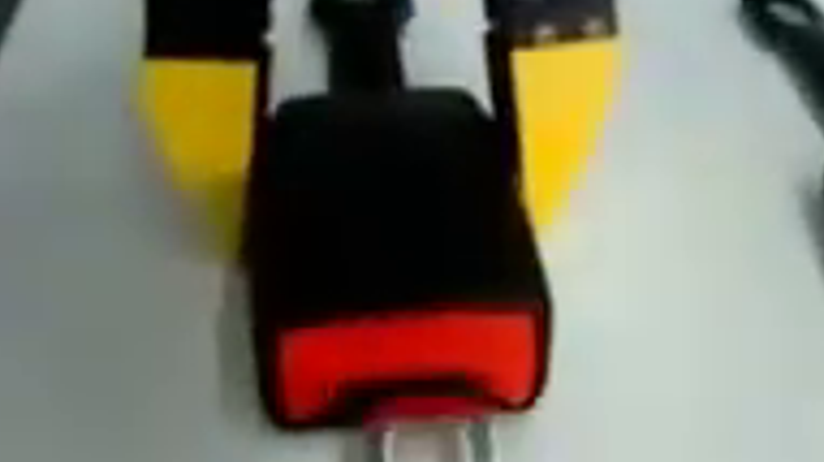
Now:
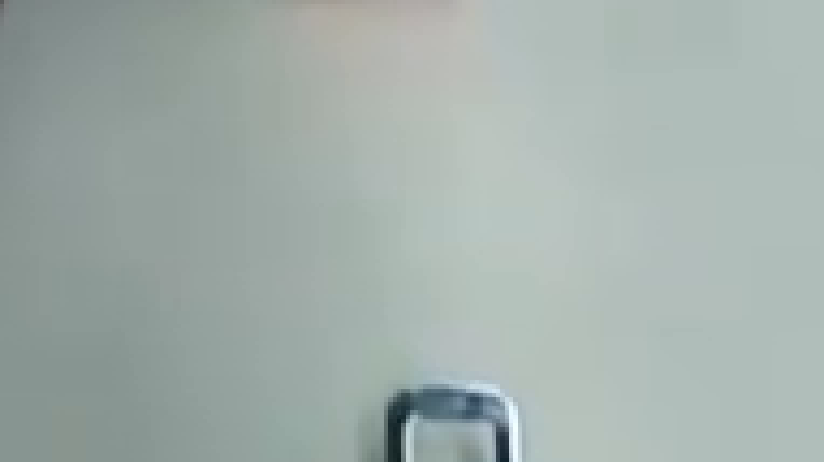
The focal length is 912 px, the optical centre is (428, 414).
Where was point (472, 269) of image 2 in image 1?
out of view
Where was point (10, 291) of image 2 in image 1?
out of view
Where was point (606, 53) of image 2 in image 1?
out of view
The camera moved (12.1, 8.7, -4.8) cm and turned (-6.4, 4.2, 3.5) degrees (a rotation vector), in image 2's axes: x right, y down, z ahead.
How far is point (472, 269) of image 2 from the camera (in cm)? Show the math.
Same point in image 1: out of view, so can't triangulate
Depth by eye ≈ 17.9 cm
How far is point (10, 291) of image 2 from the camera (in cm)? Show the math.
Same point in image 1: out of view, so can't triangulate
Depth by eye ≈ 17.3 cm
